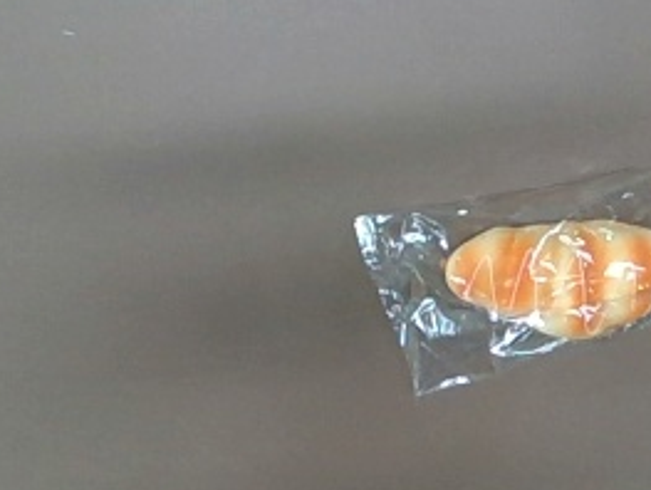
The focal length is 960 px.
The real-world distance between the surface at 488,55 and the surface at 632,384 is approximately 0.207 meters.
The actual distance between the surface at 466,226 and the surface at 310,273 is close to 0.090 meters.
Measured in 3D, the distance from the surface at 92,345 to the surface at 548,305 is 0.254 meters.
Measured from the camera, the surface at 310,273 is 0.536 meters away.
The surface at 92,345 sits 0.552 meters from the camera.
